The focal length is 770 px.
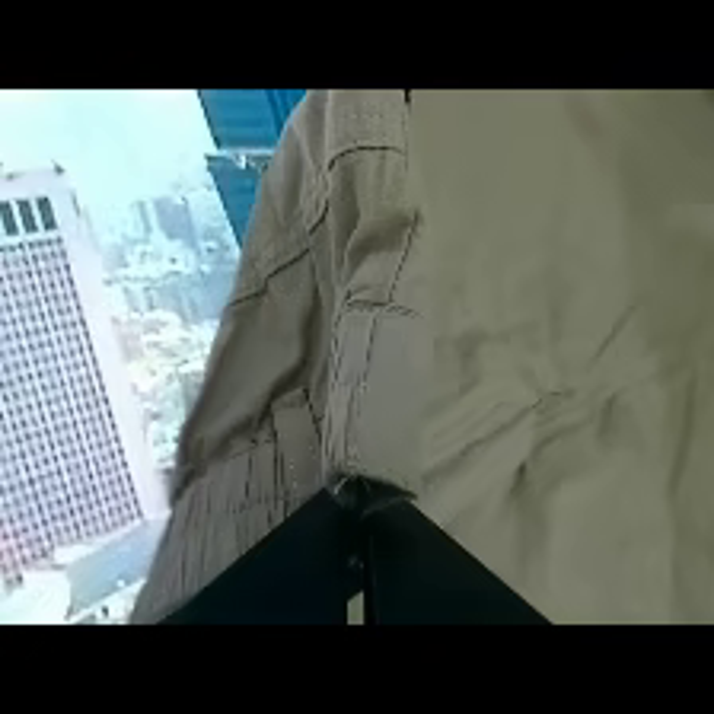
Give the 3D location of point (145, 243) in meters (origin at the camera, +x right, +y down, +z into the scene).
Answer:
(-0.052, -0.035, 0.211)

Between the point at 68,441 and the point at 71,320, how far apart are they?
0.031m

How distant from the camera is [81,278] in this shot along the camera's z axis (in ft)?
0.657

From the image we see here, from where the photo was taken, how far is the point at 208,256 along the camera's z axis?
0.728ft

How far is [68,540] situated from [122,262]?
0.074 metres

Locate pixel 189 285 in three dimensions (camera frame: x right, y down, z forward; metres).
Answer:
(-0.041, -0.024, 0.218)

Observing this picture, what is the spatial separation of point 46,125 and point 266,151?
0.215 feet

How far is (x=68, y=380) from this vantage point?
0.196m

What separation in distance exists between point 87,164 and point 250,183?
49 millimetres

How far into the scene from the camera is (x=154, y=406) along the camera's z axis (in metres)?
0.209

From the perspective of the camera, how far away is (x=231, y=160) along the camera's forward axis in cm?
22.8

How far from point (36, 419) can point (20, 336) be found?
0.069 ft

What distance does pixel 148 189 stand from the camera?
21.3 centimetres

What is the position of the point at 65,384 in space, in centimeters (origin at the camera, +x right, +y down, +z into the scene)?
(-6.8, 0.4, 19.6)

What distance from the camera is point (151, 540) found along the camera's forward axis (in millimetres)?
205

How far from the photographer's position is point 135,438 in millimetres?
205

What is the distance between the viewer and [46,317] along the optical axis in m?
0.194

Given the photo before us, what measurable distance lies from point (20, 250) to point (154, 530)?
8.1 cm
